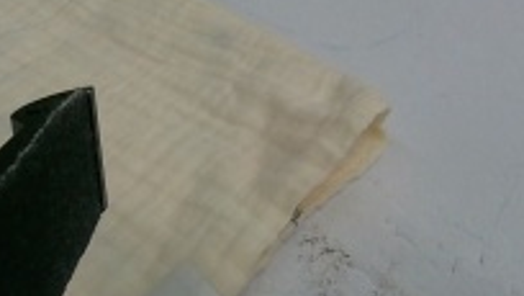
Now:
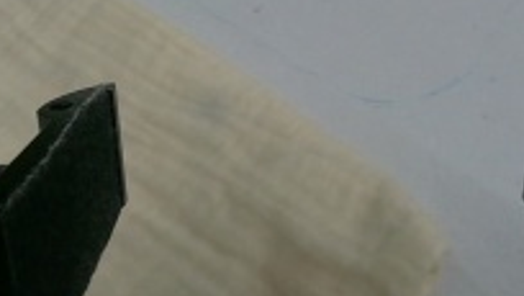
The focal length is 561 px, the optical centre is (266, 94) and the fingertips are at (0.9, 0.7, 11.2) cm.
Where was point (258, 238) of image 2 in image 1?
[259, 113]
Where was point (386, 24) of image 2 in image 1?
[343, 0]
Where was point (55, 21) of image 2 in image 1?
out of view
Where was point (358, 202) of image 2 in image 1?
[327, 86]
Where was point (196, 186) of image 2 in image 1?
[212, 85]
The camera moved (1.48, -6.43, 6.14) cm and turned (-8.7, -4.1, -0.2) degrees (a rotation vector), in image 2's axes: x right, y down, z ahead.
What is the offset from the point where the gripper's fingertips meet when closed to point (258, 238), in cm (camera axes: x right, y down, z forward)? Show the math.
In image 1: (259, 113)
Lens distortion: small
Corrected for the turn = (259, 113) rotated by (8.7, 4.1, 0.2) degrees = (299, 27)
Shift in y = 27 - 238 = -211 px
Pixels from centre = 27 - 94 = -67 px
Depth = (focal length × move down - pixels from centre × move ahead) / shift = (561 × (-6.43) - (-67) × 6.14) / (-211) = (-3607.23 - (-411.38)) / (-211) = -3195.85 / (-211) = 15.1 cm
Right of the camera = (x - centre x) × depth / focal length = (258 - 266) × 15.1 / 561 = -0.2 cm
Down from the camera = (y - centre y) × depth / focal length = (238 - 94) × 15.1 / 561 = 3.9 cm
Offset = (right, down, depth) - fingertips = (-0.2, 3.9, 15.1) - (0.9, 0.7, 11.2) = (-1.1, 3.2, 3.9) cm
If I closed now, would that point be between the fingertips? no
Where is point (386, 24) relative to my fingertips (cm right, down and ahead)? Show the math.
In image 1: (343, 0)
Lens distortion: small
Corrected for the turn = (343, 0) rotated by (8.7, 4.1, 0.2) degrees = (389, -92)
Shift in y = -92 - 24 = -116 px
Pixels from centre = -92 - 94 = -186 px
Depth = (focal length × move down - pixels from centre × move ahead) / shift = (561 × (-6.43) - (-186) × 6.14) / (-116) = (-3607.23 - (-1142.04)) / (-116) = -2465.19 / (-116) = 21.3 cm
Right of the camera = (x - centre x) × depth / focal length = (386 - 266) × 21.3 / 561 = 4.6 cm
Down from the camera = (y - centre y) × depth / focal length = (24 - 94) × 21.3 / 561 = -2.7 cm
Offset = (right, down, depth) - fingertips = (4.6, -2.7, 21.3) - (0.9, 0.7, 11.2) = (3.7, -3.4, 10.1) cm
If I closed now, would that point be between the fingertips? no
